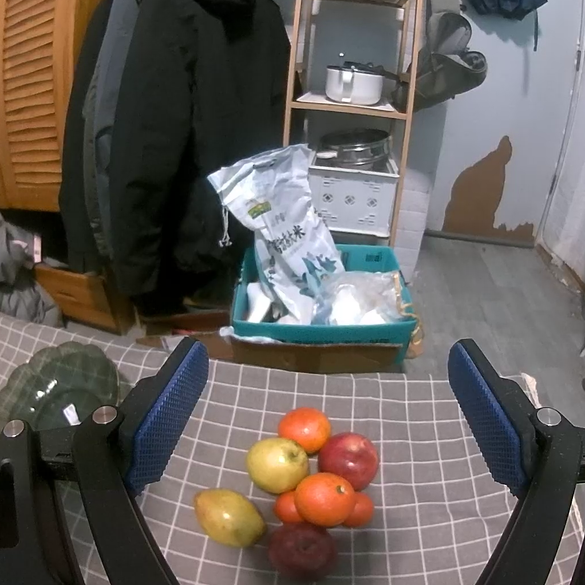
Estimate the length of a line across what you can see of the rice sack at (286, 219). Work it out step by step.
Actual size ≈ 29.0 cm
Edge pixels: (255, 154), (319, 287)
Size in the image = √((319 − 255)² + (287 − 154)²) = 148 px
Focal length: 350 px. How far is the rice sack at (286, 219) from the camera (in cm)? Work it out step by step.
Depth = focal length × actual size ÷ size in the image = 350 × 29.0 ÷ 148 = 68.6 cm
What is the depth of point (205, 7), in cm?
59.5
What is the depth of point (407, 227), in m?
1.273
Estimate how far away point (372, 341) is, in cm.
66.1
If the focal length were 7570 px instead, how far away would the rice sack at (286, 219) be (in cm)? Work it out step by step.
Depth = focal length × actual size ÷ size in the image = 7570 × 29.0 ÷ 148 = 1483.3 cm
